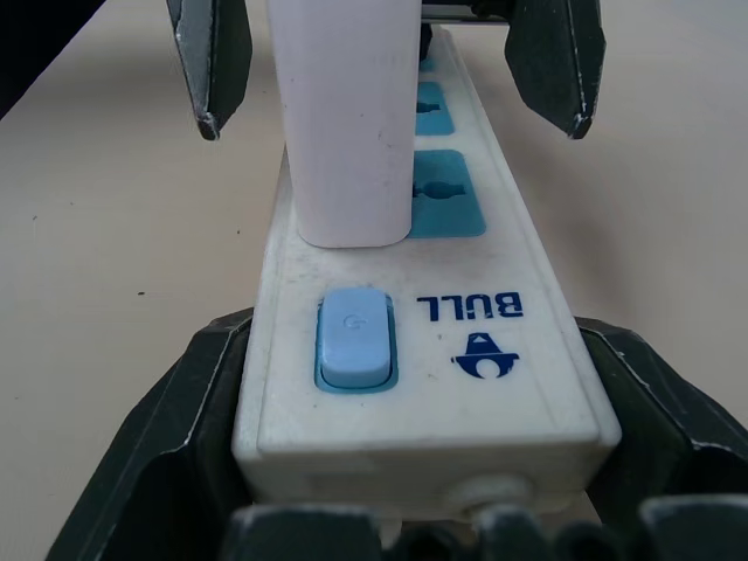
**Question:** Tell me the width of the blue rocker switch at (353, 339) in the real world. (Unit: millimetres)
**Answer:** roughly 11 mm

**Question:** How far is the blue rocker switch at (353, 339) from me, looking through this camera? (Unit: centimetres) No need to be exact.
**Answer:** I'd estimate 7 cm.

